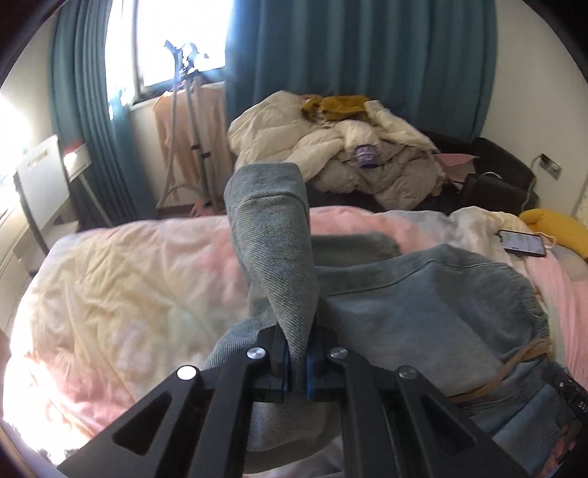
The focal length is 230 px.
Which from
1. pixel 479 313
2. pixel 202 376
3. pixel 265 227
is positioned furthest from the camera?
pixel 479 313

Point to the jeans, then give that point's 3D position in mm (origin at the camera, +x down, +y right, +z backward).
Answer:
(433, 316), at (73, 155, -208)

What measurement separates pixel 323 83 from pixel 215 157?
699 mm

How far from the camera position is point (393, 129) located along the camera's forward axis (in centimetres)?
73.0

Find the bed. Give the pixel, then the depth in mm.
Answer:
(121,293), 246 mm

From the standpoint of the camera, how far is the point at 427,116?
1.047 m

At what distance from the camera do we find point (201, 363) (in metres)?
0.208

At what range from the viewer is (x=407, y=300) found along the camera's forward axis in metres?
0.221

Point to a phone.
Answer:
[522, 243]

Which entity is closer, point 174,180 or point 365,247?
point 365,247

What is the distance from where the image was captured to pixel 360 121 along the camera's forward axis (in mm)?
702

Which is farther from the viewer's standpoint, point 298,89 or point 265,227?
point 298,89

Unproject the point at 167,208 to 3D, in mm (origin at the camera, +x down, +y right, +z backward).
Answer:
(-287, -858, -1342)

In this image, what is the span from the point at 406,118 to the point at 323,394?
1456 mm

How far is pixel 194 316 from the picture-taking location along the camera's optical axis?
0.244 meters

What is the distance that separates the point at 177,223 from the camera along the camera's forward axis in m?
0.337

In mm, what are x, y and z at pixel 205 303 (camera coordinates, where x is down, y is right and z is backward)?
(64, -107, -255)

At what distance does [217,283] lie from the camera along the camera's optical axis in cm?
27.3

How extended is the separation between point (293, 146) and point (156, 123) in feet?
2.643

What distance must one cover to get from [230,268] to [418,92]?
1361 millimetres
